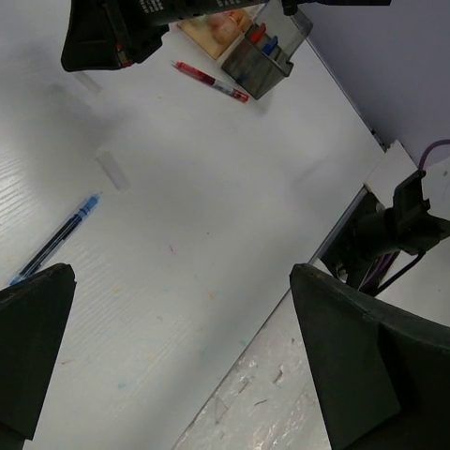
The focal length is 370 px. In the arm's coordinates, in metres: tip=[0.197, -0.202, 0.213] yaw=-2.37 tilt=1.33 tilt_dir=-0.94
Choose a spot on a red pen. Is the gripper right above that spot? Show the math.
Red pen: pixel (184, 67)
Spot straight below the gripper: (71, 330)
Error right in the picture: about 0.096 m
Error up in the picture: about 0.336 m
Picture right, in the arm's axes = (cos(yaw), sin(yaw)) = (cos(-2.37), sin(-2.37)) = (-0.717, -0.697)
Picture up, in the arm's axes = (-sin(yaw), cos(yaw)) = (0.697, -0.717)
Move = error right * picture right + error up * picture up = 0.096 * (-0.717, -0.697) + 0.336 * (0.697, -0.717) = (0.165, -0.308) m
Goal = tip + move = (0.197, -0.202) + (0.165, -0.308) = (0.362, -0.510) m
Length of the move = sqrt(0.165^2 + (-0.308)^2) = 0.349 m
Lined up (within 0.02 m)? 0.349 >= 0.02, so no
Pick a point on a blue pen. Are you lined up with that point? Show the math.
Blue pen: pixel (73, 222)
Spot straight below the gripper: (71, 330)
Error right in the picture: about -0.011 m
Error up in the picture: about 0.096 m
Picture right, in the arm's axes = (cos(yaw), sin(yaw)) = (cos(-2.37), sin(-2.37)) = (-0.717, -0.697)
Picture up, in the arm's axes = (-sin(yaw), cos(yaw)) = (0.697, -0.717)
Move = error right * picture right + error up * picture up = -0.011 * (-0.717, -0.697) + 0.096 * (0.697, -0.717) = (0.075, -0.061) m
Goal = tip + move = (0.197, -0.202) + (0.075, -0.061) = (0.272, -0.263) m
Length of the move = sqrt(0.075^2 + (-0.061)^2) = 0.097 m
Lined up (within 0.02 m)? 0.097 >= 0.02, so no
